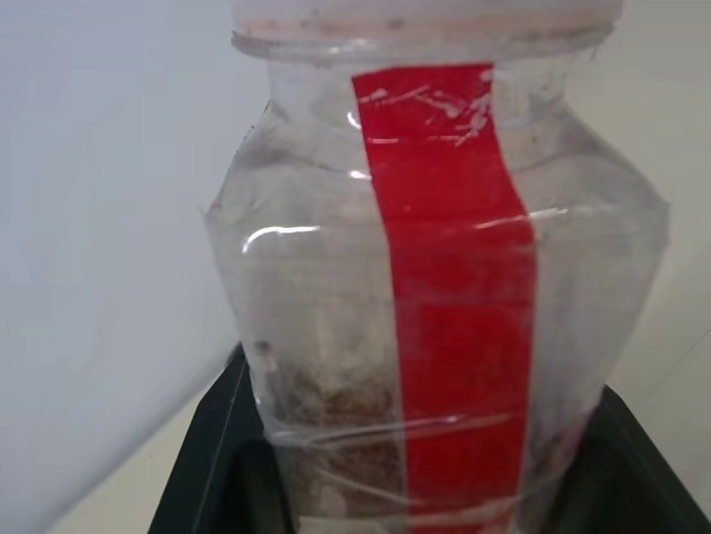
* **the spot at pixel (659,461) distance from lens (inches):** 2.6
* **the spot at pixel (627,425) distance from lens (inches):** 2.7
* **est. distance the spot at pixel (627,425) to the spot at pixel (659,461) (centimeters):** 0.6
